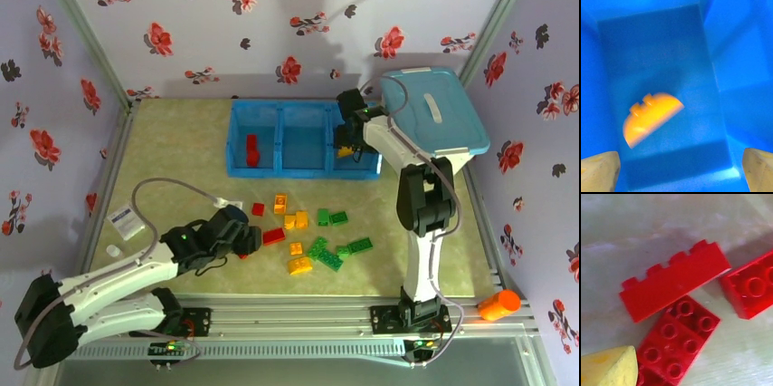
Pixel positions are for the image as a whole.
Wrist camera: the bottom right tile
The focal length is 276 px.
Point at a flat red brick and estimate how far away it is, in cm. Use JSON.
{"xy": [670, 352], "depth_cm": 16.2}
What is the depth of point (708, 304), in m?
0.19
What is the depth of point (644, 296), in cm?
15.2
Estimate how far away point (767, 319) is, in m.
0.20
